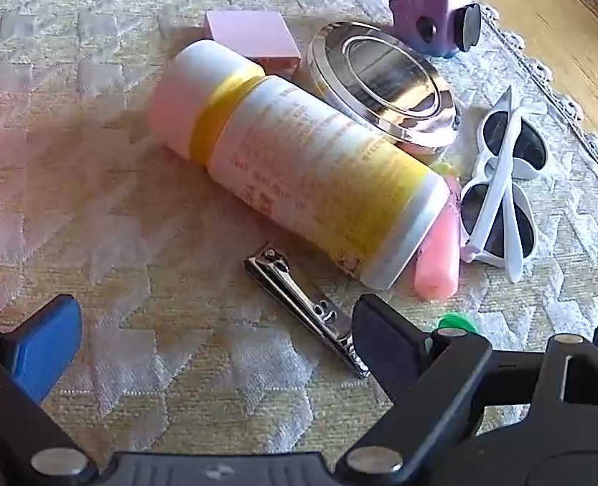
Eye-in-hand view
### Pick the farther one: the spot at pixel (170, 217) or the spot at pixel (328, 433). Use a full sentence.
Between the spot at pixel (170, 217) and the spot at pixel (328, 433), the more distant from the lens is the spot at pixel (170, 217).

### Find the depth of the spot at pixel (286, 171). Use a full sentence.
Measured from the camera, the spot at pixel (286, 171) is 17.2 cm away.

### Is the spot at pixel (64, 38) or the spot at pixel (339, 267) the nearer one? Use a full sentence.
Between the spot at pixel (339, 267) and the spot at pixel (64, 38), the nearer to the camera turns out to be the spot at pixel (339, 267).

